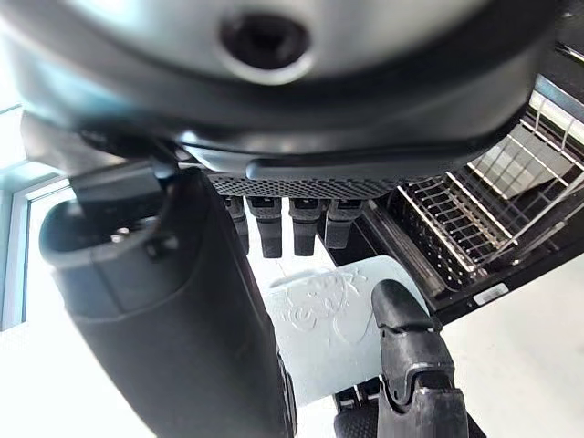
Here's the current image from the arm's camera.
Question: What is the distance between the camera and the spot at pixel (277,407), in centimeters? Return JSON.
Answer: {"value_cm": 8.0}

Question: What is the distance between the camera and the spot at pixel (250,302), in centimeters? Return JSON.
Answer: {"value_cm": 6.9}

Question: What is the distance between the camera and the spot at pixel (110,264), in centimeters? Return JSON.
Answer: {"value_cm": 4.6}

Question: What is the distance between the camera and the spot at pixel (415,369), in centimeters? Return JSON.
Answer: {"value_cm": 11.2}

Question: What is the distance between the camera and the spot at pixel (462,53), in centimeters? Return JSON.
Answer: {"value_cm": 4.4}

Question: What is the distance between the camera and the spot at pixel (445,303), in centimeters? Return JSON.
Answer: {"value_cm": 44.0}

